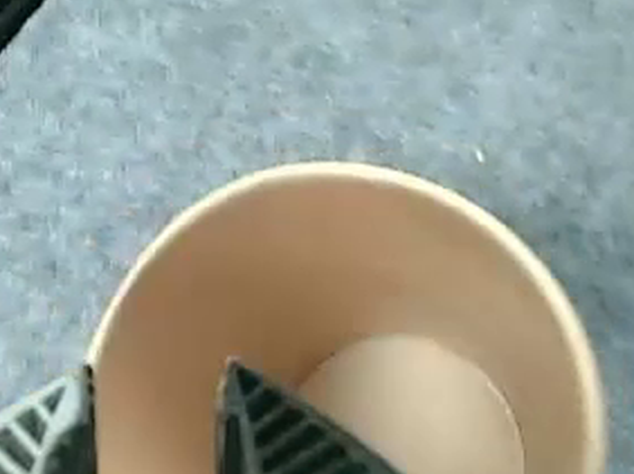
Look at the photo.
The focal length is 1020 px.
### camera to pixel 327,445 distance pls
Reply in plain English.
Pixel 327,445 is at a depth of 11.2 centimetres.

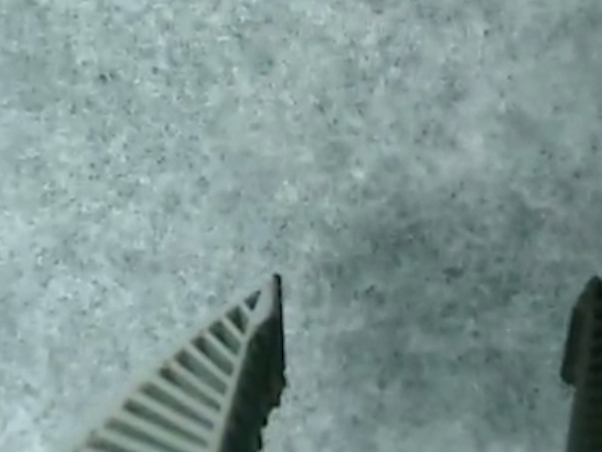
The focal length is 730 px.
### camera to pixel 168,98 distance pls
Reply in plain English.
Pixel 168,98 is at a depth of 16.8 centimetres.

